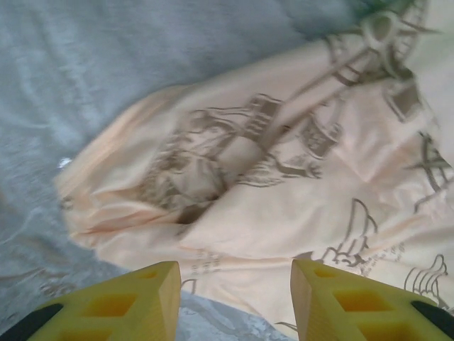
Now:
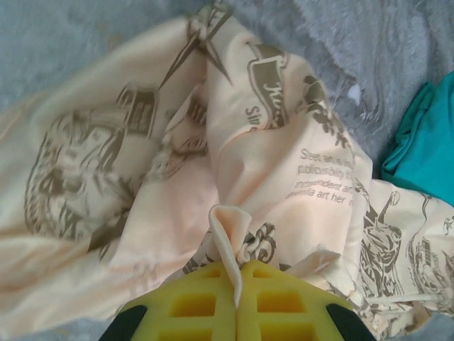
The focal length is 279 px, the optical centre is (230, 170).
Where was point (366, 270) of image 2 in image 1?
out of view
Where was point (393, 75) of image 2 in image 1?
out of view
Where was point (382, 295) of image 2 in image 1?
out of view
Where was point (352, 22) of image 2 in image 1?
out of view
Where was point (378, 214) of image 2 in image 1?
out of view
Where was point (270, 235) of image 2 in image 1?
out of view
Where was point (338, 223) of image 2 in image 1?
out of view
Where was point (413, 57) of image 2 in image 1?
out of view
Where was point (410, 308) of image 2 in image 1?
out of view
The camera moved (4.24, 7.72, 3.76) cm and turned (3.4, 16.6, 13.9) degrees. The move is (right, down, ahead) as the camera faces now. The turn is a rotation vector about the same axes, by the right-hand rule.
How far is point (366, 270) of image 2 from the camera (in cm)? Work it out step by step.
In image 1: out of view, so can't triangulate
Depth by eye ≈ 24.0 cm
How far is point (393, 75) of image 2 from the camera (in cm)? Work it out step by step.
In image 1: out of view, so can't triangulate
Depth by eye ≈ 29.7 cm
